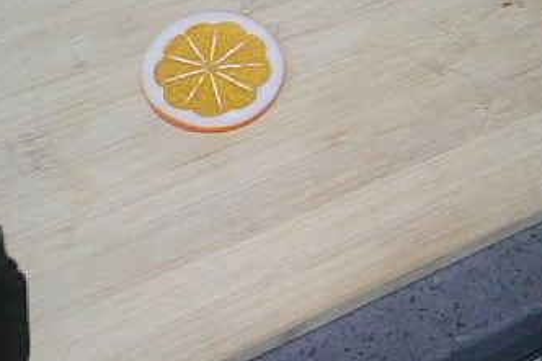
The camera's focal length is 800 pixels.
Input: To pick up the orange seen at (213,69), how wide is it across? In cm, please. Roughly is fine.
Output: I'd say 6 cm.
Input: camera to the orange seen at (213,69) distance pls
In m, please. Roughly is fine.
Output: It's roughly 0.32 m from the lens.
